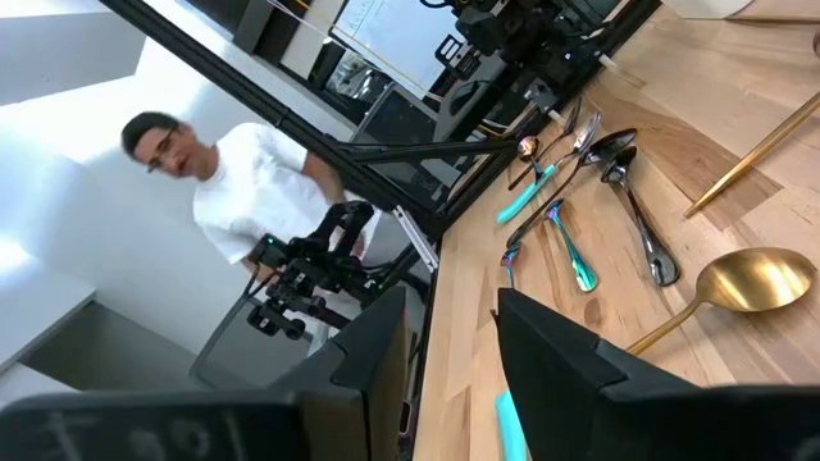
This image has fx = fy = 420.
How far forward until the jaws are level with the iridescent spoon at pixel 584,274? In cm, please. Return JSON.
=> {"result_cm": 24.2}
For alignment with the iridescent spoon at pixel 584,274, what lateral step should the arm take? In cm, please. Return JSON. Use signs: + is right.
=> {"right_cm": 14.0}
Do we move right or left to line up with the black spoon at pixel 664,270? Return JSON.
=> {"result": "right"}
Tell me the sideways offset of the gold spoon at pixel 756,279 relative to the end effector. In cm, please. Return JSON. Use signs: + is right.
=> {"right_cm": 18.3}
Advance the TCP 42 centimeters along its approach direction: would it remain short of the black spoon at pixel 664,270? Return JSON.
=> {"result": false}
